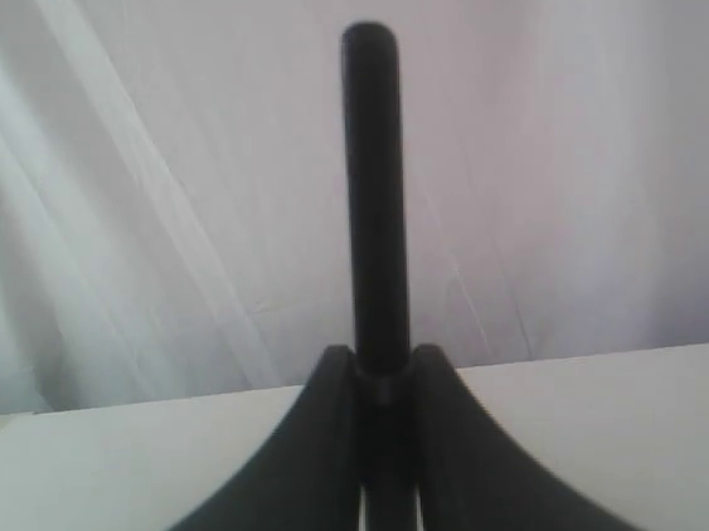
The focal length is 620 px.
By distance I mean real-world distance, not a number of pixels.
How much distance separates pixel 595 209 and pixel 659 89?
13.0 centimetres

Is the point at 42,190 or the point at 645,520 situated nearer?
the point at 645,520

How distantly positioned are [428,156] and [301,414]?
1.965ft

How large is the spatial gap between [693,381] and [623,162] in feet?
0.677

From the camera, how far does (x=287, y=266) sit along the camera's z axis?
0.835m

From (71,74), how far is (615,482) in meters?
0.791

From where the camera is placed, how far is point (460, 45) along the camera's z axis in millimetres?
595

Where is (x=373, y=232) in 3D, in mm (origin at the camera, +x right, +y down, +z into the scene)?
(3, -5, 99)

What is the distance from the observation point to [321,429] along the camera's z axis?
9.0cm

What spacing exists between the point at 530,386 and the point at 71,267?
2.527ft

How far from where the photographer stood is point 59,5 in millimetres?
778

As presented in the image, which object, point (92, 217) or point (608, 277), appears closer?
point (608, 277)

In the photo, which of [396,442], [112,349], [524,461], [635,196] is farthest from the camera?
[112,349]

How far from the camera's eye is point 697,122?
0.540m

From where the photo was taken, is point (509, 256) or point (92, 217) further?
point (92, 217)

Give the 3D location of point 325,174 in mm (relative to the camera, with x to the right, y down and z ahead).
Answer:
(-35, -110, 739)

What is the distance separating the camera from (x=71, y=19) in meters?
0.782

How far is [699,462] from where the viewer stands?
44.7cm

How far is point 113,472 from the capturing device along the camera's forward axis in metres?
0.768

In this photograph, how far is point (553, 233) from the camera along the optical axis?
650 millimetres

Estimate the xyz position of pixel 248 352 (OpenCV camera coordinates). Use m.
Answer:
(-0.159, 0.131, 0.948)

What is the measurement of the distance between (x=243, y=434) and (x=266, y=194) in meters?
0.291

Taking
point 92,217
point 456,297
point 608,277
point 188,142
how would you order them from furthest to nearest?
point 92,217, point 188,142, point 456,297, point 608,277
